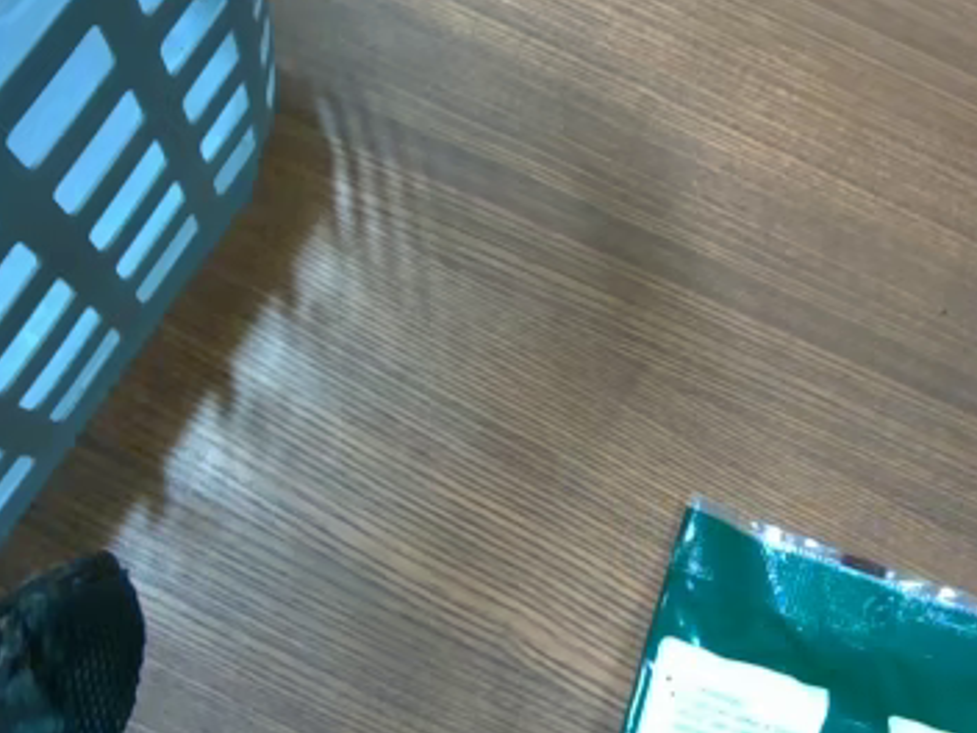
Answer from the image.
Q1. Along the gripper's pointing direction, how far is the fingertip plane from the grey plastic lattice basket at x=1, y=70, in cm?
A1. Approximately 7.3 cm

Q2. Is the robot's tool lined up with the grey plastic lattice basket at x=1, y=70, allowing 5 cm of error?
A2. No

